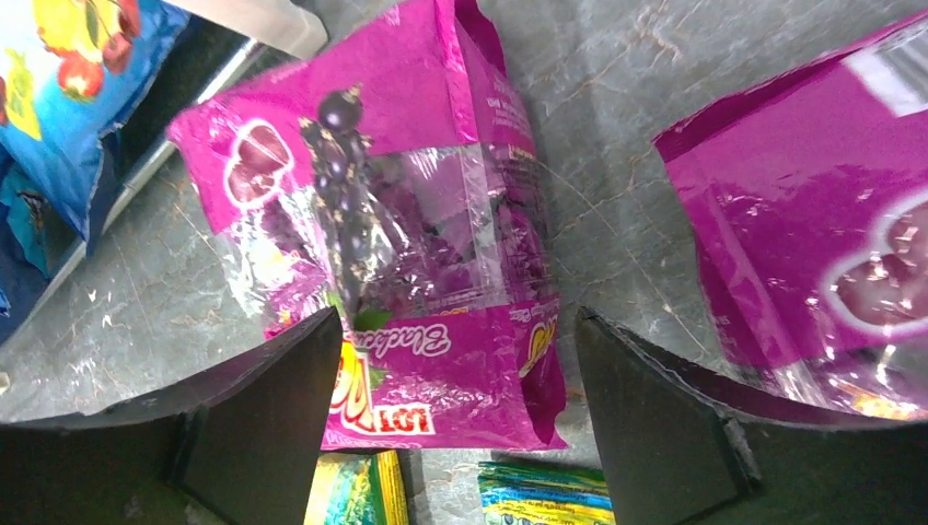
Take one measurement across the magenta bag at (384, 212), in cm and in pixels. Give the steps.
Physical span ≈ 13.5 cm
Edge pixels: (321, 55), (479, 446)
Span in pixels = √((479 − 321)² + (446 − 55)²) = 422 px
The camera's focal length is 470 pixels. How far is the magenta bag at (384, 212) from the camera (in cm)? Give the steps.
Depth = focal length × physical span ÷ span in pixels = 470 × 13.5 ÷ 422 = 15.0 cm
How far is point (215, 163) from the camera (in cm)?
17.7
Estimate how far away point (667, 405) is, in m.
0.08
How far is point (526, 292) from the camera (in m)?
0.15
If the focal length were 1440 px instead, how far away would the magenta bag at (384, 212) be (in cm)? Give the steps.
Depth = focal length × physical span ÷ span in pixels = 1440 × 13.5 ÷ 422 = 46.1 cm
